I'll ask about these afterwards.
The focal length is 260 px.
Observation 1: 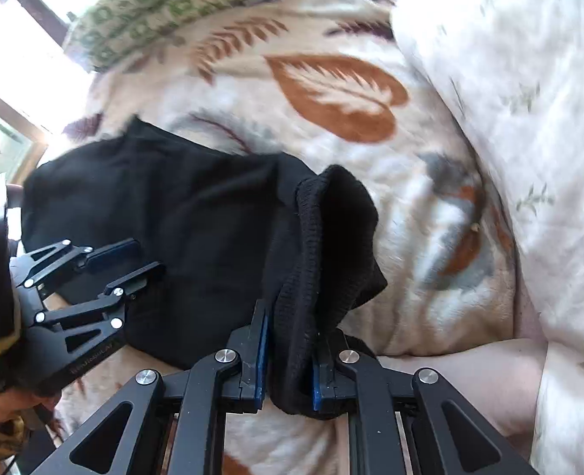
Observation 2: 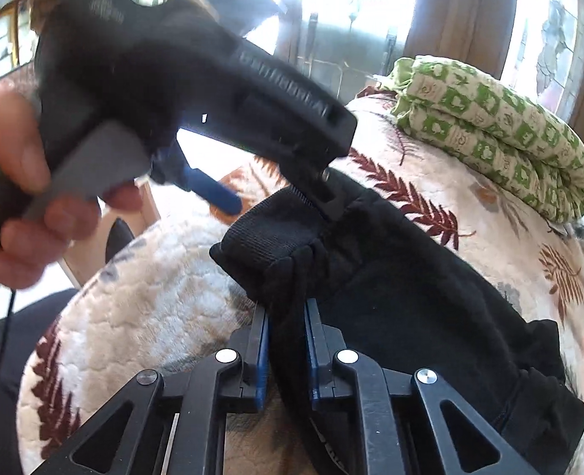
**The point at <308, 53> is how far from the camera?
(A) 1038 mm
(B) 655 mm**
A

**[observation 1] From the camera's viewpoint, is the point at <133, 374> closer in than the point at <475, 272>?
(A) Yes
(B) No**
B

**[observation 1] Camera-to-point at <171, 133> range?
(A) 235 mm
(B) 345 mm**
A

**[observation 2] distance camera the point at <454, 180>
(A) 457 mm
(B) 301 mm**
B

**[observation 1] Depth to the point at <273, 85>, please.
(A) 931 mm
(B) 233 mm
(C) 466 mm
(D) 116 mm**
B

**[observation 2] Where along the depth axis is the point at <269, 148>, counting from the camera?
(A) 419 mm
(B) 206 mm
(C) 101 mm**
C

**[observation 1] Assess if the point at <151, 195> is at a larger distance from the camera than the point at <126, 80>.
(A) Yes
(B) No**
B

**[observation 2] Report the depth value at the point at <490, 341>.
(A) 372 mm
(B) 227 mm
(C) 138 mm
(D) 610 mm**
C

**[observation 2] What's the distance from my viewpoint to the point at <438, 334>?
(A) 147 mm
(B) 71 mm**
A

